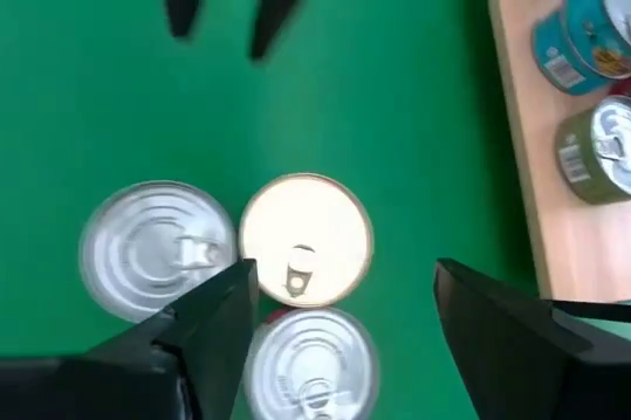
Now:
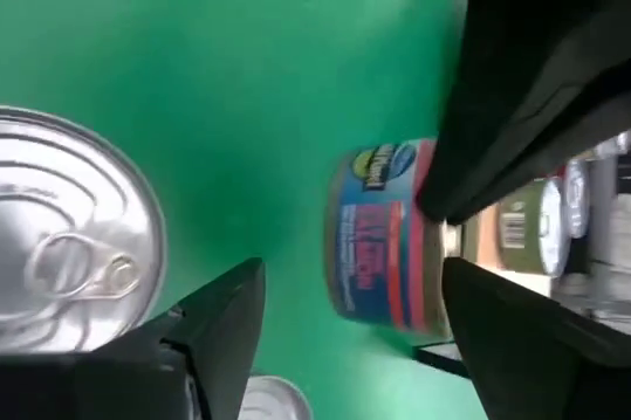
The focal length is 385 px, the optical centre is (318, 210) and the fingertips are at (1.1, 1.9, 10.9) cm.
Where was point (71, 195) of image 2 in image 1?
[181, 217]
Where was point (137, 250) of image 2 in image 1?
[218, 237]
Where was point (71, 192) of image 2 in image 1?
[181, 215]
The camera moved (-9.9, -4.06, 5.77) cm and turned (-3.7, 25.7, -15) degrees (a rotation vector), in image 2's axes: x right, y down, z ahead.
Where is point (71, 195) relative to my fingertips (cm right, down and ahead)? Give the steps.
Match in image 1: (181, 217)
Lens distortion: small
Corrected for the turn = (181, 217) rotated by (3.7, -25.7, 15) degrees = (-62, 114)
Disparity in x = -62 - 71 = -133 px
Pixels from centre = -62 - 318 = -380 px
Depth = (focal length * move right - pixels from centre * move ahead) / disparity = (385 * (-9.9) - (-380) * 5.77) / (-133) = (-3811.5 - (-2192.6)) / (-133) = -1618.9 / (-133) = 12.2 cm
Right of the camera = (x - centre x) * depth / focal length = (71 - 318) * 12.2 / 385 = -7.8 cm
Down from the camera = (y - centre y) * depth / focal length = (195 - 210) * 12.2 / 385 = -0.5 cm
From the fingertips = (right, down, depth) - fingertips = (-7.8, -0.5, 12.2) - (1.1, 1.9, 10.9) = (-8.9, -2.4, 1.3) cm
Is that point where the fingertips would close? no
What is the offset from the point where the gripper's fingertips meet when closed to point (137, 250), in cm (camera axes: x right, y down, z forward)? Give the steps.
Match in image 1: (218, 237)
Lens distortion: small
Corrected for the turn = (218, 237) rotated by (3.7, -25.7, 15) degrees = (-7, 155)
Disparity in x = -7 - 137 = -144 px
Pixels from centre = -7 - 318 = -325 px
Depth = (focal length * move right - pixels from centre * move ahead) / disparity = (385 * (-9.9) - (-325) * 5.77) / (-144) = (-3811.5 - (-1875.25)) / (-144) = -1936.25 / (-144) = 13.4 cm
Right of the camera = (x - centre x) * depth / focal length = (137 - 318) * 13.4 / 385 = -6.3 cm
Down from the camera = (y - centre y) * depth / focal length = (250 - 210) * 13.4 / 385 = 1.4 cm
From the fingertips = (right, down, depth) - fingertips = (-6.3, 1.4, 13.4) - (1.1, 1.9, 10.9) = (-7.4, -0.5, 2.5) cm
Is that point where the fingertips would close? no
